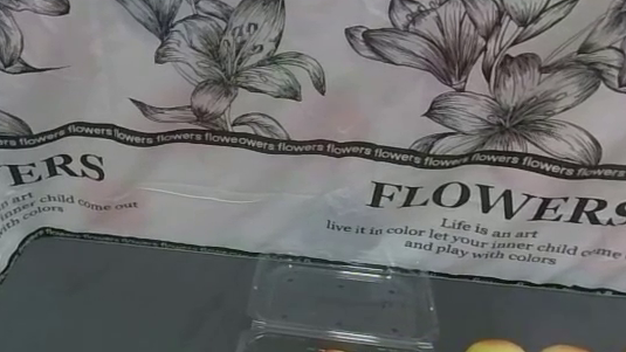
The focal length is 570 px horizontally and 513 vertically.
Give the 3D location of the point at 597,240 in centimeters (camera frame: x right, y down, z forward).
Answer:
(33.0, 8.4, 69.7)

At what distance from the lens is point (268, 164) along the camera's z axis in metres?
0.67

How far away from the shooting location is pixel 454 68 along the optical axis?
1.877ft

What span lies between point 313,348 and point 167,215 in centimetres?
26.7

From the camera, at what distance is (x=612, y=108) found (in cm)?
59.6

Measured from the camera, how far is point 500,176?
0.66 m

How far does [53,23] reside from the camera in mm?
525

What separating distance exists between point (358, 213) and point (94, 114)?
335mm

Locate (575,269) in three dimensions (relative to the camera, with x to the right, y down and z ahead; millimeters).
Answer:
(319, 128, 727)

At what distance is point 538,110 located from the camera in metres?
0.61

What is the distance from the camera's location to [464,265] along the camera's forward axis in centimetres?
73.0

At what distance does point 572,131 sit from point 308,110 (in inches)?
10.74

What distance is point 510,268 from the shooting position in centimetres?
73.0

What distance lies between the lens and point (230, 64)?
58.0 cm

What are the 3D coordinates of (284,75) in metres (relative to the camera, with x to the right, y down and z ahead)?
(-0.031, -0.114, 0.591)

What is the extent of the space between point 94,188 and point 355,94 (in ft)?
1.15
